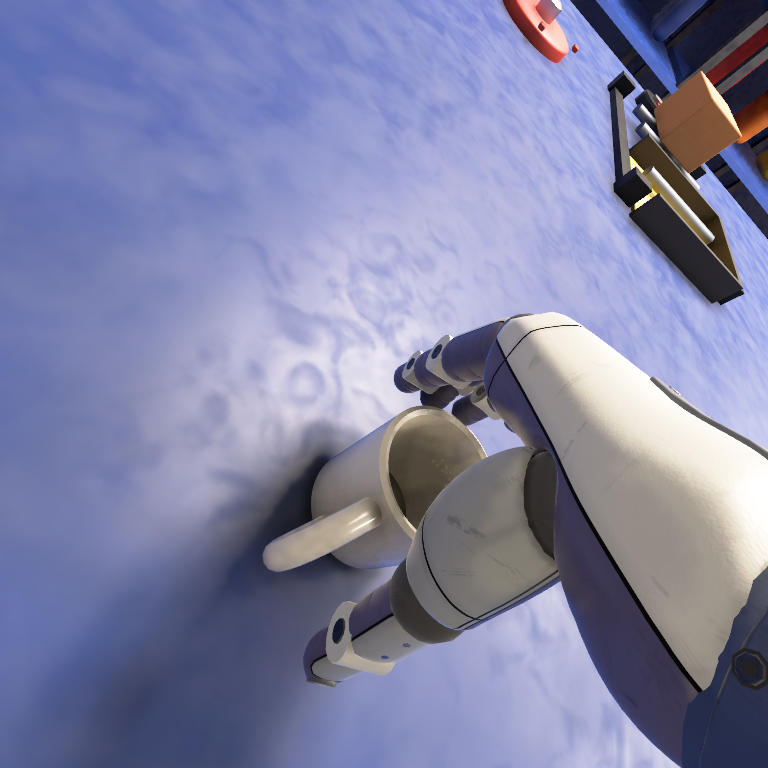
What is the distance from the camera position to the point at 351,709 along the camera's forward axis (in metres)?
0.193

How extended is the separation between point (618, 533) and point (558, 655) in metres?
0.242

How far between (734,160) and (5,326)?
12.181ft

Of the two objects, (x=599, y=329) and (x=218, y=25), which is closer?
(x=218, y=25)

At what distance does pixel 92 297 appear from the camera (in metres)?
0.199

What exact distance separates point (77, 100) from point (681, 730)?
0.314 metres

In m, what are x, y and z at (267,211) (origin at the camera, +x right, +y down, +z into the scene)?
(-0.068, -0.100, 0.276)

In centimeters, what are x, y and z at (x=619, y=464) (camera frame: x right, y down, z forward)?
(3.9, 1.3, 7.9)

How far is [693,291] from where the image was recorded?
2.338ft

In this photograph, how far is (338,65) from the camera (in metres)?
0.387

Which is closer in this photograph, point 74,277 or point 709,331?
point 74,277

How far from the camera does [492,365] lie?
130 mm

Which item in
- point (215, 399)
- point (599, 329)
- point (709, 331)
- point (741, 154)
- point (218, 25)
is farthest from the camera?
point (741, 154)

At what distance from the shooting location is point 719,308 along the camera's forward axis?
29.86 inches

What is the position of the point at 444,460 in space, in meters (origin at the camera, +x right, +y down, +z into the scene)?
(0.028, 0.035, 0.219)

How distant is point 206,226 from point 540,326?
192 millimetres

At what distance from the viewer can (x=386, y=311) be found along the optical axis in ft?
0.987

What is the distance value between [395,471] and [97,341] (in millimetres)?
145

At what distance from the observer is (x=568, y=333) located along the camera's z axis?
12.0 centimetres

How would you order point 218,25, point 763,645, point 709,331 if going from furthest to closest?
point 709,331, point 218,25, point 763,645

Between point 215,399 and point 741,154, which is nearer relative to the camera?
point 215,399

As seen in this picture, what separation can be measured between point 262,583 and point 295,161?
25.3cm

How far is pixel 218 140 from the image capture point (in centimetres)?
27.6
